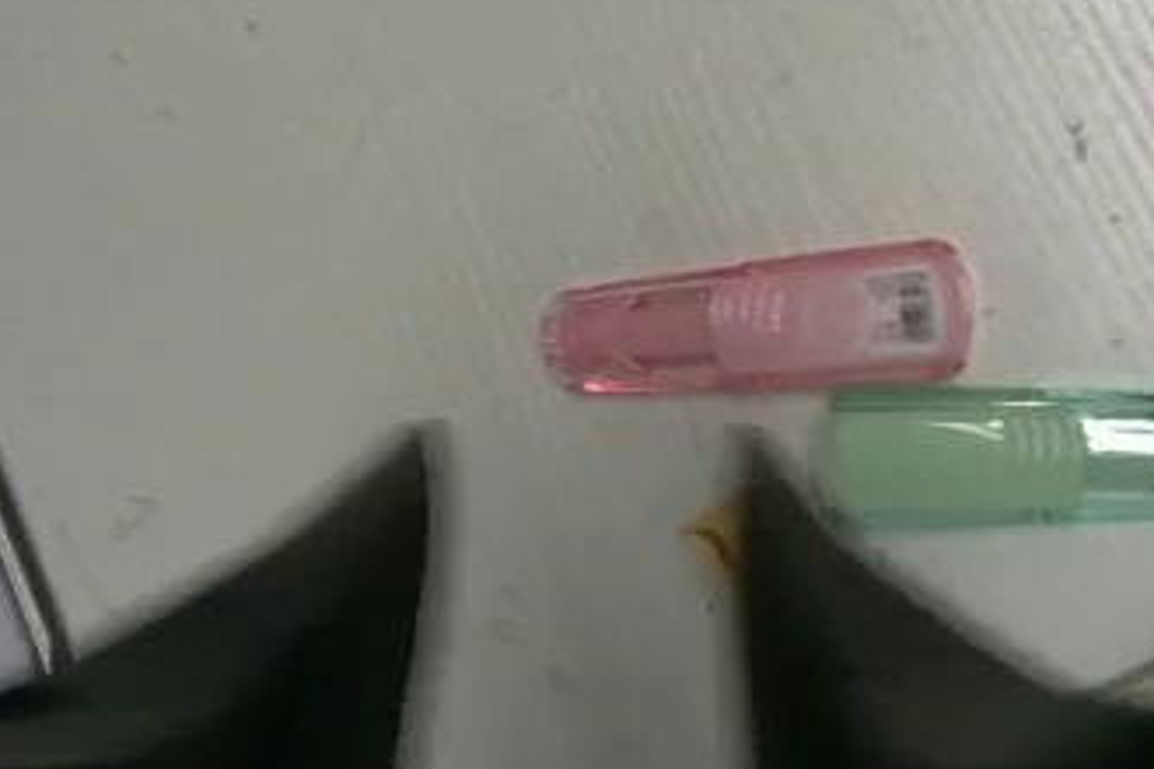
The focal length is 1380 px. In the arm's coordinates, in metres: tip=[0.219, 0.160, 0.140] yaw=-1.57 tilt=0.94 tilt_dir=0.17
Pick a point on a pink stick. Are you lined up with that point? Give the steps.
Pink stick: pixel (753, 319)
Where the gripper would land, going straight down: (758, 409)
Offset right in the picture ≈ 0.001 m
Offset up in the picture ≈ 0.018 m
Picture right, in the arm's axes = (cos(yaw), sin(yaw)) = (cos(-1.57), sin(-1.57)) = (0.001, -1.000)
Picture up, in the arm's axes = (-sin(yaw), cos(yaw)) = (1.000, 0.001)
Move = offset right × picture right + offset up × picture up = 0.001 × (0.001, -1.000) + 0.018 × (1.000, 0.001) = (0.018, -0.001) m
Target = tip + move = (0.219, 0.160) + (0.018, -0.001) = (0.237, 0.159) m
Distance to move = √(0.018² + (-0.001)²) = 0.018 m
Lined up (within 0.02 m)? 0.018 < 0.02, so yes
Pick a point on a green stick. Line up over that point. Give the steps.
Green stick: pixel (1054, 456)
Where the gripper would land, going straight down: (758, 409)
Offset right in the picture ≈ 0.056 m
Offset up in the picture ≈ -0.007 m
Picture right, in the arm's axes = (cos(yaw), sin(yaw)) = (cos(-1.57), sin(-1.57)) = (0.001, -1.000)
Picture up, in the arm's axes = (-sin(yaw), cos(yaw)) = (1.000, 0.001)
Move = offset right × picture right + offset up × picture up = 0.056 × (0.001, -1.000) + (-0.007) × (1.000, 0.001) = (-0.007, -0.056) m
Target = tip + move = (0.219, 0.160) + (-0.007, -0.056) = (0.212, 0.104) m
Distance to move = √((-0.007)² + (-0.056)²) = 0.056 m
Lined up already (within 0.02 m)? 0.056 ≥ 0.02, so no
